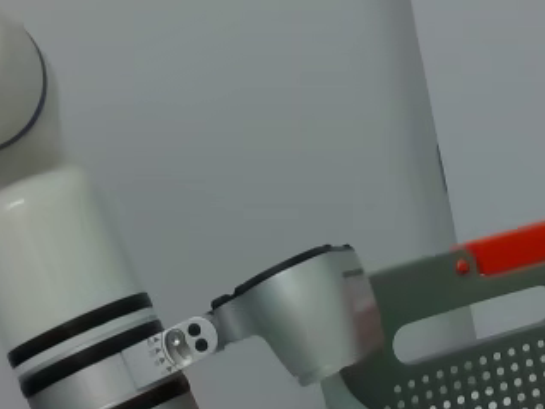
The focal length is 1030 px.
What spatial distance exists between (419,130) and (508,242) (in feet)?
0.893

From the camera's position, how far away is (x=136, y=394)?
45.0 cm

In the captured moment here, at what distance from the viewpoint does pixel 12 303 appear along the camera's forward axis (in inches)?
17.97

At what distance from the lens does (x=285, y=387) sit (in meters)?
0.901

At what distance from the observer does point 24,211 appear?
459 millimetres

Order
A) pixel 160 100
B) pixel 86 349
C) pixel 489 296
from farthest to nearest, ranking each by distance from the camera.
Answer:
1. pixel 160 100
2. pixel 489 296
3. pixel 86 349

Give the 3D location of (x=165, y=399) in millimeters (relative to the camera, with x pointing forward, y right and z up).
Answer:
(457, -47, -86)

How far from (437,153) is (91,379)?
55.2 cm

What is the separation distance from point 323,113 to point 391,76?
0.234 feet

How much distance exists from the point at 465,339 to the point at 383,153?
0.657 ft

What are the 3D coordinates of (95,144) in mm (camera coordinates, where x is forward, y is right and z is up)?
(838, -144, 49)

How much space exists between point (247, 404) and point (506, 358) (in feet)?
0.948

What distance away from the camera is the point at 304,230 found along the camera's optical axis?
89.8 cm

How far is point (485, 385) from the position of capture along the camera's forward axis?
0.669 m

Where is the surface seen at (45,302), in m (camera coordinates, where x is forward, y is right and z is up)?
(0.452, -0.099, -0.043)

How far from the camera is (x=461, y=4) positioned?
0.839 m

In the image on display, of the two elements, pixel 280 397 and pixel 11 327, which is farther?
pixel 280 397

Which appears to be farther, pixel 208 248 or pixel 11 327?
pixel 208 248

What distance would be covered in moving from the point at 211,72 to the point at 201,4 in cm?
5.6

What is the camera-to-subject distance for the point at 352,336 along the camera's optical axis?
0.460m

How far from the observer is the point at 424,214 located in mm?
933

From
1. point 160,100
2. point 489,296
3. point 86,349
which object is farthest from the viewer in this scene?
point 160,100

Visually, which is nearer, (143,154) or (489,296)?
(489,296)
